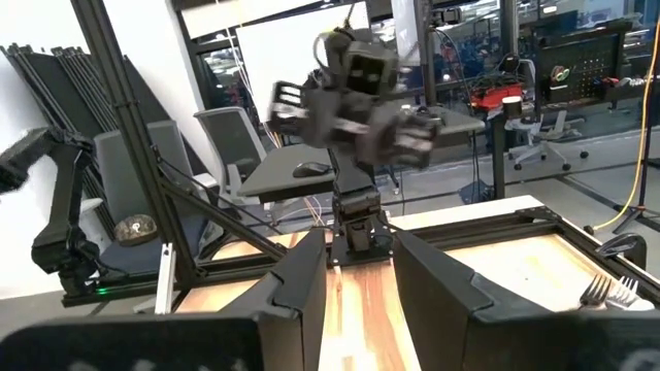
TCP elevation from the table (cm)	31.1
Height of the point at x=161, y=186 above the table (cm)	21.5
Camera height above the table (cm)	36.7
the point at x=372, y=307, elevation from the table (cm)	0.0
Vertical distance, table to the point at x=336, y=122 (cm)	31.0
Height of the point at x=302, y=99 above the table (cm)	33.6
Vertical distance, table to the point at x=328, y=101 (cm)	33.0
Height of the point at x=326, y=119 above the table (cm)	31.4
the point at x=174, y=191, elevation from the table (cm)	20.1
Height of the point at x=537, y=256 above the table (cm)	0.0
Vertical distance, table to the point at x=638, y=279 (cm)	1.7
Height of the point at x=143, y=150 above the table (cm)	28.5
